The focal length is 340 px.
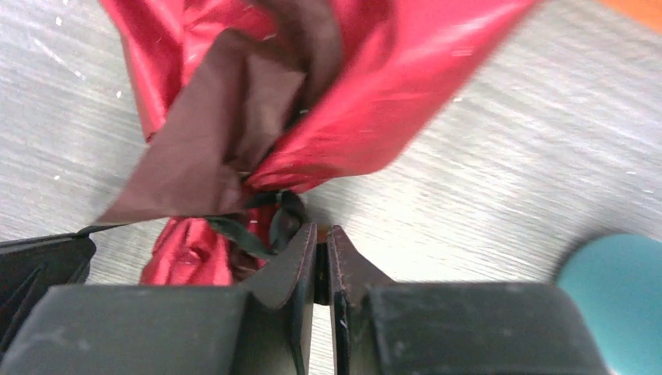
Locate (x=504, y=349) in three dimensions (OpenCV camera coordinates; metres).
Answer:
(0.016, 0.014, 0.030)

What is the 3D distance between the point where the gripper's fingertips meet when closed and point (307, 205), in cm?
9.8

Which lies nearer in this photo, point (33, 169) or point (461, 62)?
point (461, 62)

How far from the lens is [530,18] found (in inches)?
9.25

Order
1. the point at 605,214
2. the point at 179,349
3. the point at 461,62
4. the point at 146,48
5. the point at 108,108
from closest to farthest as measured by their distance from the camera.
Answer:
the point at 179,349, the point at 461,62, the point at 146,48, the point at 108,108, the point at 605,214

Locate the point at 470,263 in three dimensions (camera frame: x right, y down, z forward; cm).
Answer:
(11.3, 5.6, 26.4)

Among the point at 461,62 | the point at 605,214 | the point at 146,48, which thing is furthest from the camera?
the point at 605,214

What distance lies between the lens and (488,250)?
26.3 centimetres

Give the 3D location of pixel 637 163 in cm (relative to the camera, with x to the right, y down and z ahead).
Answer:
(24.1, -2.2, 25.9)

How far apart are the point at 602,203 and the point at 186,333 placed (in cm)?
32.6

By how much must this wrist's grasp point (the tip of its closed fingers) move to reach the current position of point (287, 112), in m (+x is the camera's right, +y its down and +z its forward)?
(-0.017, -0.057, 0.019)

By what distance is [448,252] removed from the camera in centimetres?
26.1

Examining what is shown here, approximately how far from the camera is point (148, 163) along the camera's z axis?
134 millimetres

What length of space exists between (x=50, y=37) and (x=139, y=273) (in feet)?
0.549

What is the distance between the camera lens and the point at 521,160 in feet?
0.827

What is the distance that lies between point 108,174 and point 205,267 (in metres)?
0.111

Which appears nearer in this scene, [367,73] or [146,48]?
[367,73]

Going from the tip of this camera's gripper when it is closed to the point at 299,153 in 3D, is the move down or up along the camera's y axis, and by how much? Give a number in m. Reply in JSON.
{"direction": "up", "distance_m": 0.036}

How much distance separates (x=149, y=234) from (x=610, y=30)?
362mm

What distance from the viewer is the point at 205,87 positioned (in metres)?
0.143

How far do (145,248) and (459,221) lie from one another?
0.234m

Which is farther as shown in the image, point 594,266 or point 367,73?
point 594,266

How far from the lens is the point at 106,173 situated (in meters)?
0.233

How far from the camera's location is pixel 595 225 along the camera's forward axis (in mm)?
266

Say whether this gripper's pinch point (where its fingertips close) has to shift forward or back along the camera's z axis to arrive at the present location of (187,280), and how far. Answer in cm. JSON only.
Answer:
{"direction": "forward", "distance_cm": 3.6}

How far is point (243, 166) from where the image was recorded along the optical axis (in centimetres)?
16.6

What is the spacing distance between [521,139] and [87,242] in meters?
0.307
